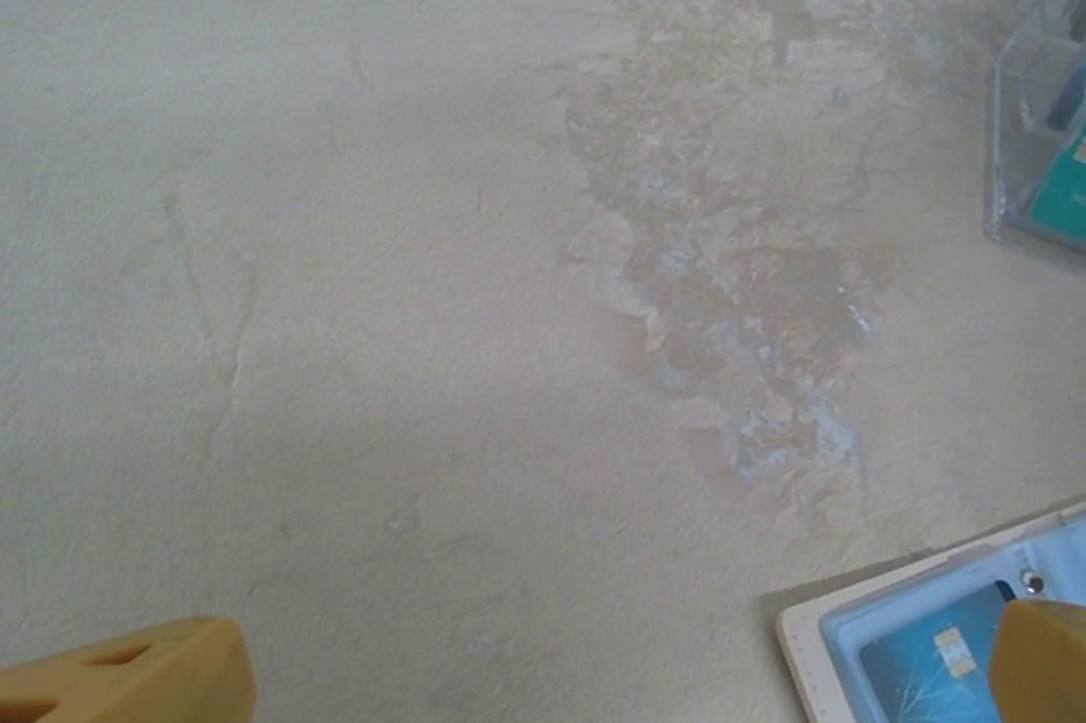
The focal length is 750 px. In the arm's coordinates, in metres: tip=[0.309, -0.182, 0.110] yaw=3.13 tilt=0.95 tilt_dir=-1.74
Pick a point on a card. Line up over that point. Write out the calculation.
Card: pixel (927, 668)
Going straight down, the gripper lands at: (524, 693)
Gap right in the picture: about 0.100 m
Gap up in the picture: about 0.007 m
Picture right, in the arm's axes = (cos(yaw), sin(yaw)) = (cos(3.13), sin(3.13)) = (-1.000, 0.012)
Picture up, in the arm's axes = (-sin(yaw), cos(yaw)) = (-0.012, -1.000)
Move = gap right * picture right + gap up * picture up = 0.100 * (-1.000, 0.012) + 0.007 * (-0.012, -1.000) = (-0.100, -0.006) m
New position = tip + move = (0.309, -0.182) + (-0.100, -0.006) = (0.209, -0.188) m
Length of the move = sqrt((-0.100)^2 + (-0.006)^2) = 0.100 m
Lined up to begin with (within 0.02 m)? 0.100 >= 0.02, so no
